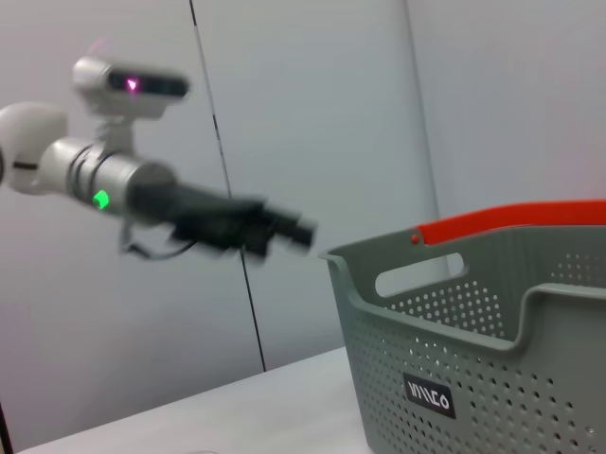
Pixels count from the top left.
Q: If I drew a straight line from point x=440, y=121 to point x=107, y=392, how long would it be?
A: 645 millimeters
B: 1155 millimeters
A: A
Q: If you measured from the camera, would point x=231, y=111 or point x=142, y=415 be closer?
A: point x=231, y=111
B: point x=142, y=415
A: B
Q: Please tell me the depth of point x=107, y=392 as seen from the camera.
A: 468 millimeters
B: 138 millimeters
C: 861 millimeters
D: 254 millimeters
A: C
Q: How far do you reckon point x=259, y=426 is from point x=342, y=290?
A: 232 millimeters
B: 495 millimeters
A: A
